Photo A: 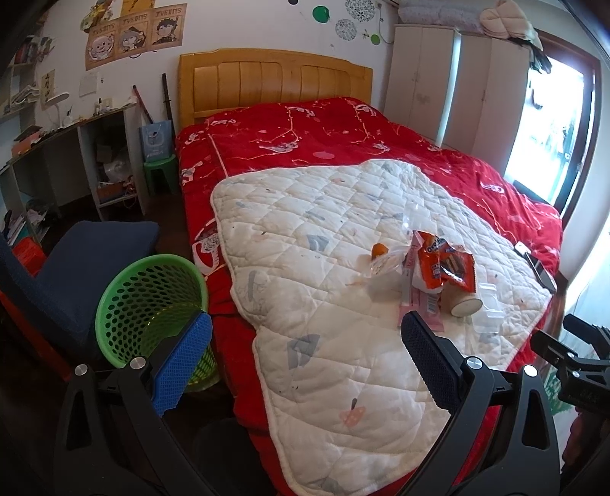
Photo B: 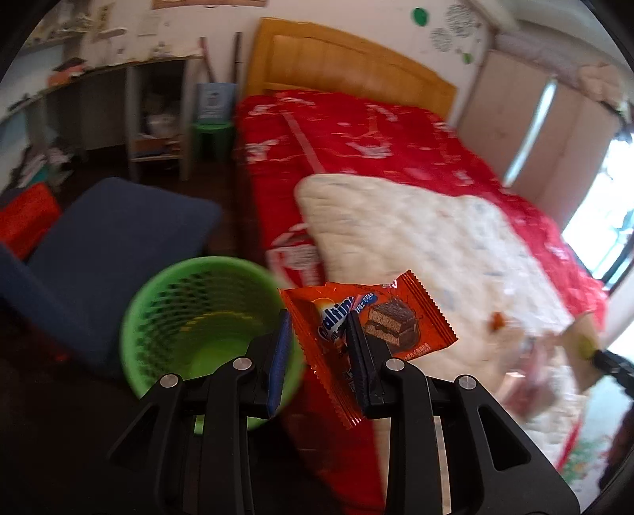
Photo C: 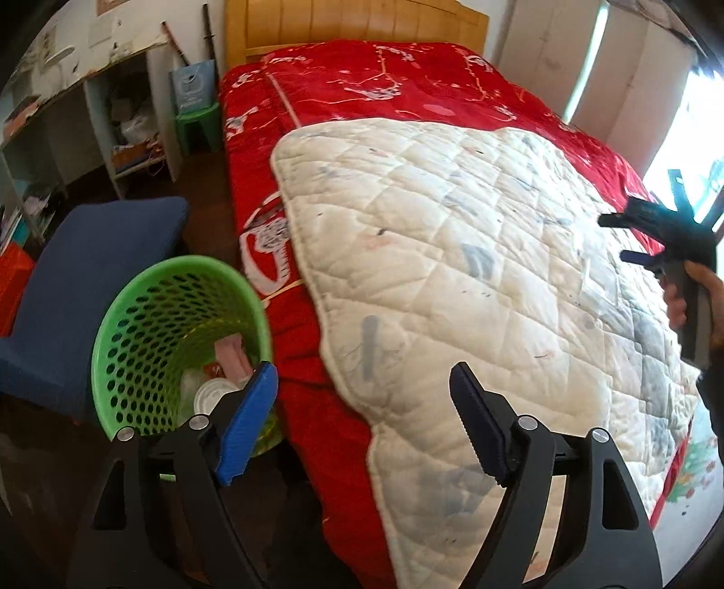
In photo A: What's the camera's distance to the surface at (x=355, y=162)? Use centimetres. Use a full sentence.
The camera depth at the surface at (x=355, y=162) is 85.9 centimetres.
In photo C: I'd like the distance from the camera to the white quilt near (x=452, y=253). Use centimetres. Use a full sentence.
Relative to the camera, the white quilt near (x=452, y=253) sits at a depth of 25.1 centimetres.
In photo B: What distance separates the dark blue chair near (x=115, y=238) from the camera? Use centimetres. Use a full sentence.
Measured from the camera, the dark blue chair near (x=115, y=238) is 35.6 centimetres away.
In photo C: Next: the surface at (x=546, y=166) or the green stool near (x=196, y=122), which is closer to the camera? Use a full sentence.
Out of the surface at (x=546, y=166) and the green stool near (x=196, y=122), closest to the camera is the surface at (x=546, y=166).
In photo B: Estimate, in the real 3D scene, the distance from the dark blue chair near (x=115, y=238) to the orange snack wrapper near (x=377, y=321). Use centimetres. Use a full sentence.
The Euclidean distance from the dark blue chair near (x=115, y=238) to the orange snack wrapper near (x=377, y=321) measures 49.1 centimetres.
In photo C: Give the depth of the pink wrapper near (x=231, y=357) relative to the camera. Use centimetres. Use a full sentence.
The pink wrapper near (x=231, y=357) is at a depth of 41.9 centimetres.
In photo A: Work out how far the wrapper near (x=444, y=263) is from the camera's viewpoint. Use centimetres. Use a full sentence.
The distance between the lens and the wrapper near (x=444, y=263) is 27.8 centimetres.
